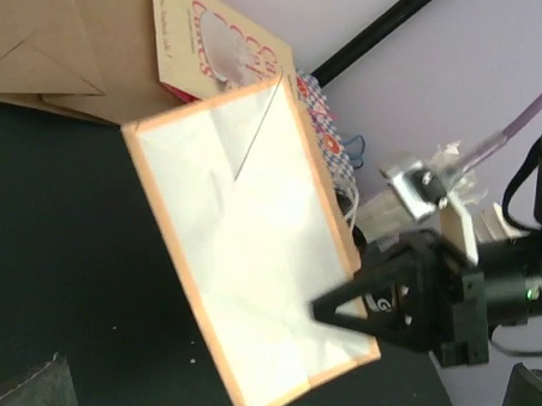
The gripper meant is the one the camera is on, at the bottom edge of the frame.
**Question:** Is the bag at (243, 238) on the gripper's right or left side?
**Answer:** left

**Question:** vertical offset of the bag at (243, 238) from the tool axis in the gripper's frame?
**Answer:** down 66 mm

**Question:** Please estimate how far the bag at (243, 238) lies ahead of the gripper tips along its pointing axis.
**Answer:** 202 mm

